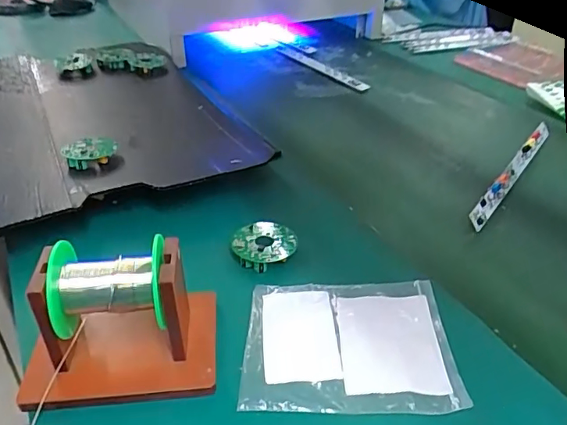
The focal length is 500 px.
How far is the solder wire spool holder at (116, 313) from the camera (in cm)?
37.3
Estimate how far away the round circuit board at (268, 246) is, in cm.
49.9
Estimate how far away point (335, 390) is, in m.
0.404
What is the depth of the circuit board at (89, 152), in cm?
59.6
